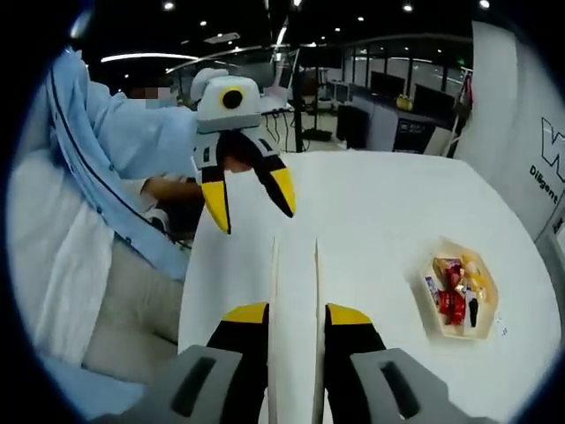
How much distance separates the camera from the point at <438, 320>?
1. 79.9cm
2. 8.9cm
3. 18.4cm
4. 38.4cm
-> 3
The point at <453, 229> is how far from the camera?
1. 56.3cm
2. 34.3cm
-> 2
depth from camera for the point at <146, 238>
1. 24.4cm
2. 108.9cm
3. 51.5cm
4. 11.5cm
-> 1
Tell me: the point at <146, 240> or the point at <433, 148>, which is nearer the camera?
1. the point at <146, 240>
2. the point at <433, 148>
-> 1
Estimate how far from the lens the point at <265, 69> is.
1. 357.7cm
2. 538.4cm
-> 1
